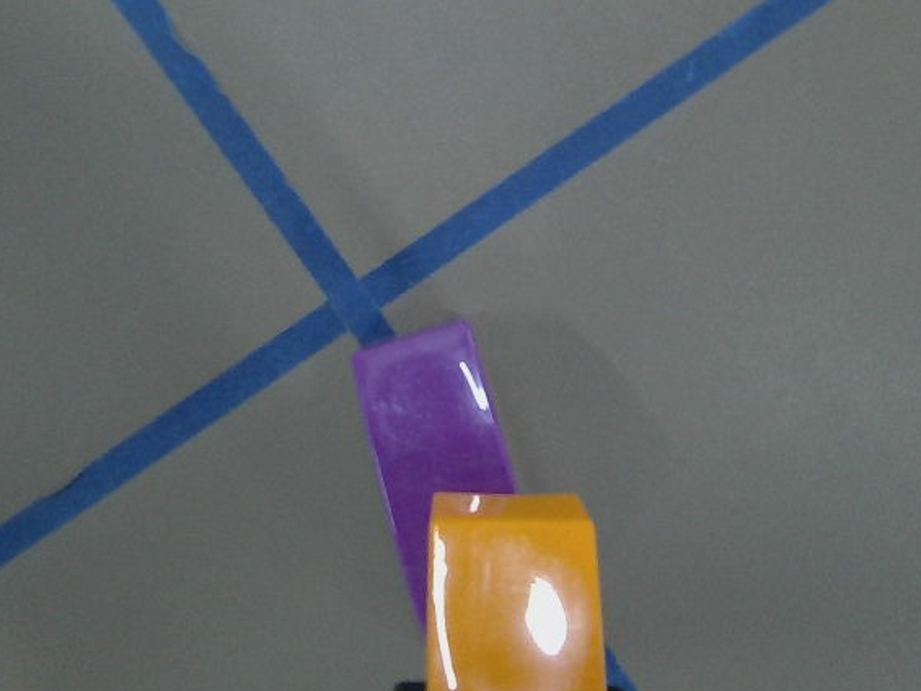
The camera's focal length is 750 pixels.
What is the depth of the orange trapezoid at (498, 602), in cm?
13.3
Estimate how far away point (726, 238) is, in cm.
20.3
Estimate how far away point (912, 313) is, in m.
0.20
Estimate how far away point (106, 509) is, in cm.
21.1
